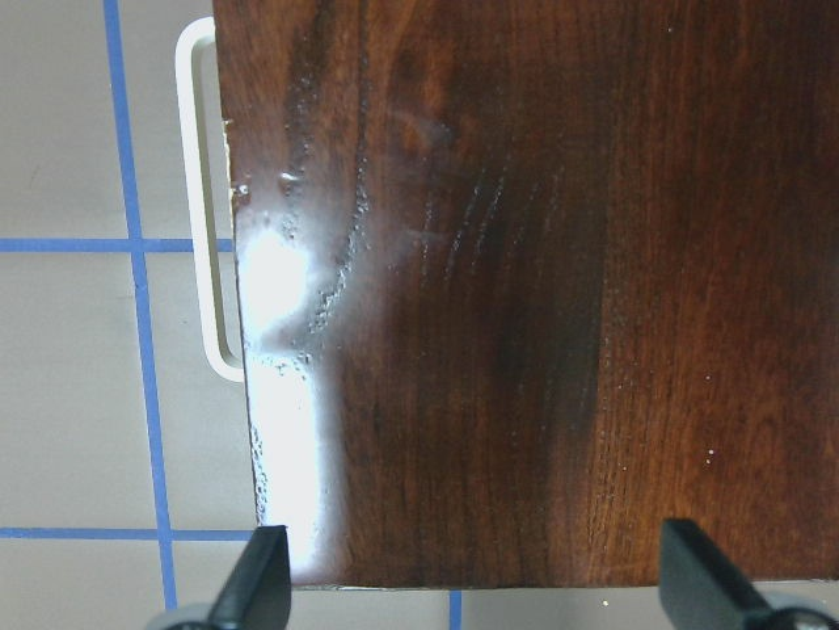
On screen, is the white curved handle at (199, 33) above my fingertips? Yes.
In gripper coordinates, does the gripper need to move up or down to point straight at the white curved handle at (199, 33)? Up.
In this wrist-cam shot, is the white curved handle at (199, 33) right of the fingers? No.
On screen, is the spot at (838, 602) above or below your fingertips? Below.
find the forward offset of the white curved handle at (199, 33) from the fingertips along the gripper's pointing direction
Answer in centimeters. 12.6 centimeters.
